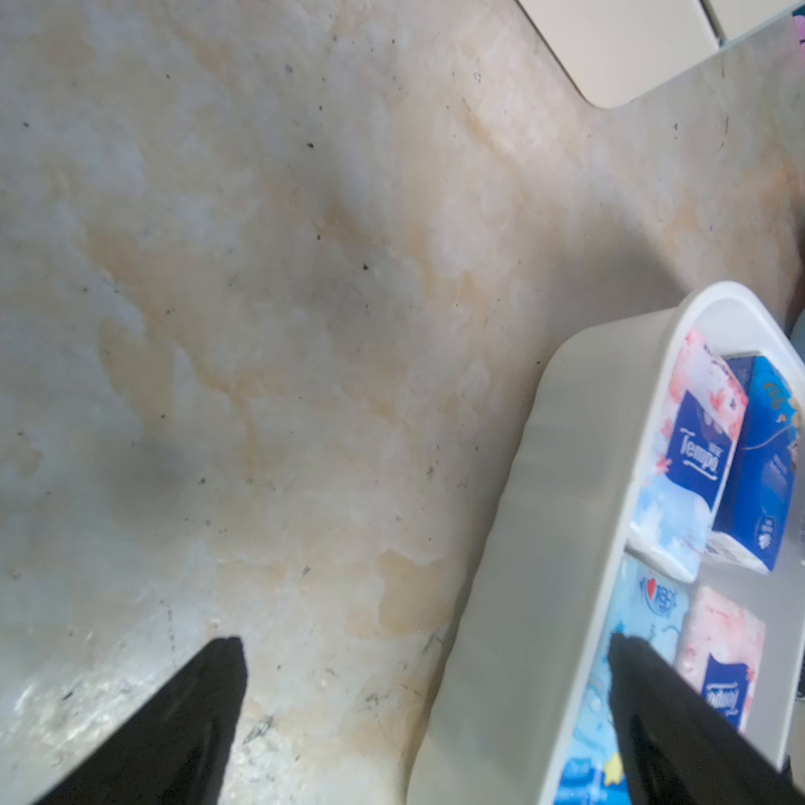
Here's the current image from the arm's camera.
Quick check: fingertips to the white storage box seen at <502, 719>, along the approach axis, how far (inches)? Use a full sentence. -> Only counting the approach direction, the white storage box seen at <502, 719> is forward of the fingertip plane by 0.8in.
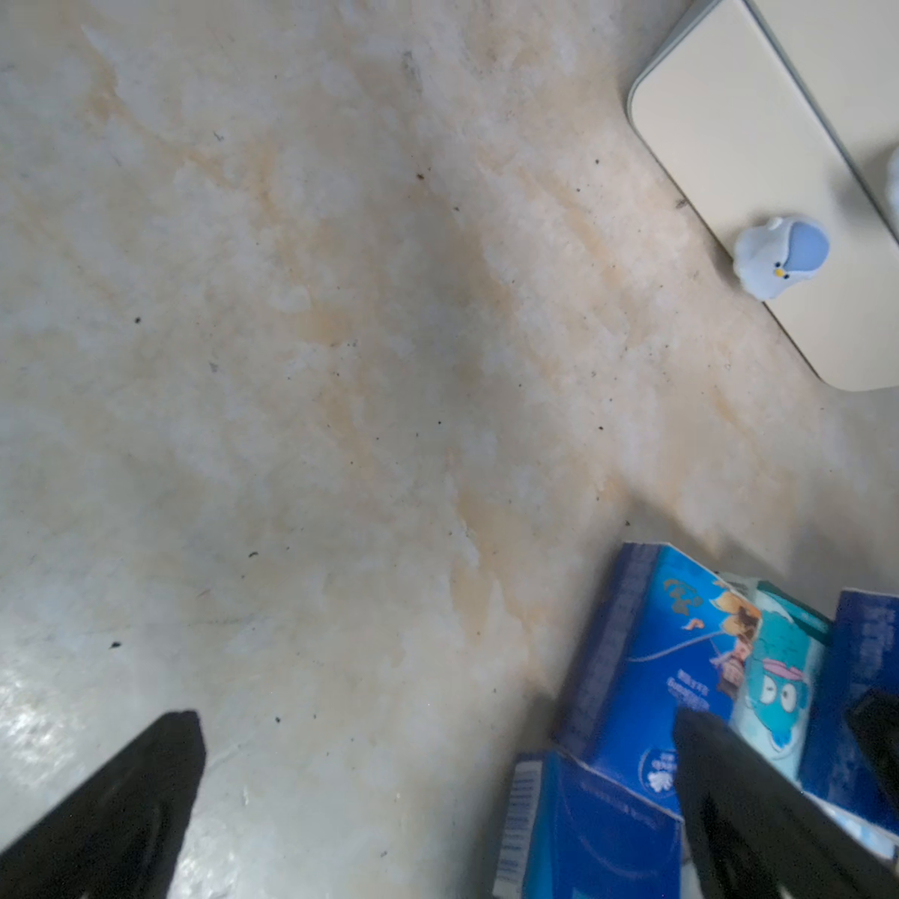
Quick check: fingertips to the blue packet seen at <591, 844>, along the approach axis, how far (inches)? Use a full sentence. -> Only counting the approach direction, the blue packet seen at <591, 844> is forward of the fingertip plane by 0.8in.
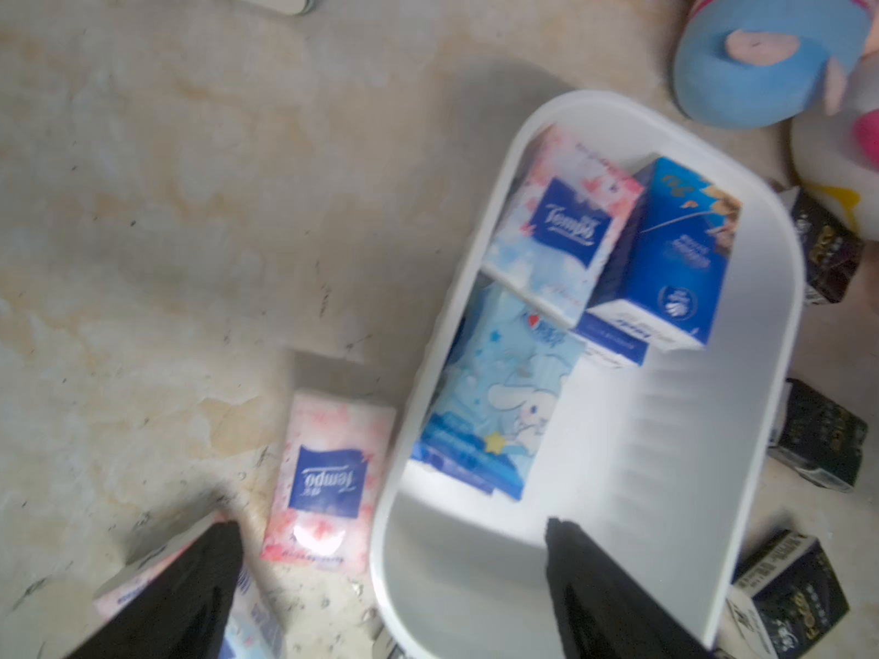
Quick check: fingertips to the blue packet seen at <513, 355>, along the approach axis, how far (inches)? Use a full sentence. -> Only counting the approach direction, the blue packet seen at <513, 355> is forward of the fingertip plane by 2.8in.
